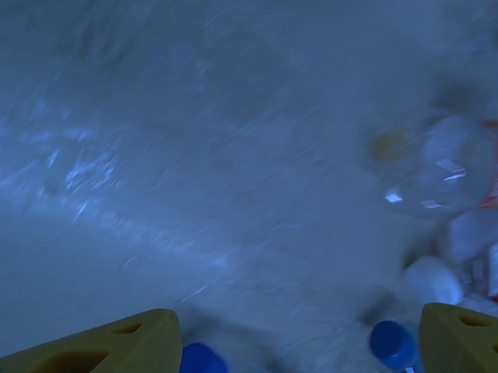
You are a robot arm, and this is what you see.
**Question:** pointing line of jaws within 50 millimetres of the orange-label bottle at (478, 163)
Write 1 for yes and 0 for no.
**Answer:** 0

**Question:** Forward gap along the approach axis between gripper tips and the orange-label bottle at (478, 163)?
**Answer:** 127 millimetres.

